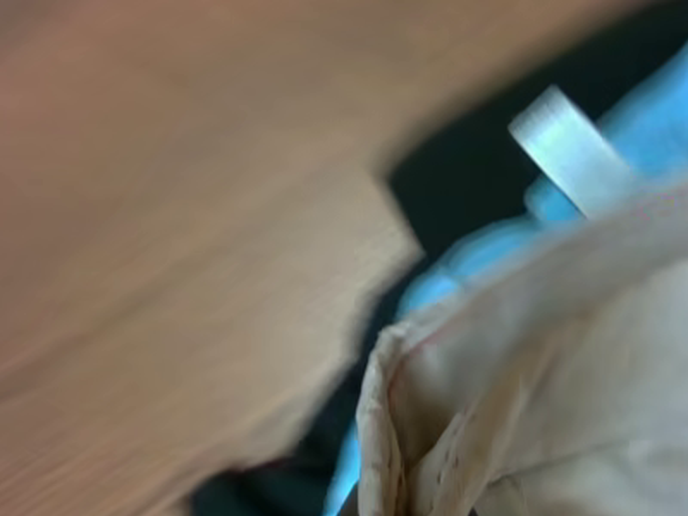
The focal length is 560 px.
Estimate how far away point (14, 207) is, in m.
0.287
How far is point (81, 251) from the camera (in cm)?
28.2
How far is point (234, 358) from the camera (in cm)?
27.0
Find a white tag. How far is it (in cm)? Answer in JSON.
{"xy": [559, 138], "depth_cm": 22.2}
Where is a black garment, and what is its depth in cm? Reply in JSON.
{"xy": [461, 181], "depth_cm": 25.7}
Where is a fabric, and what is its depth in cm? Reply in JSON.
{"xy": [675, 401], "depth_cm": 20.6}
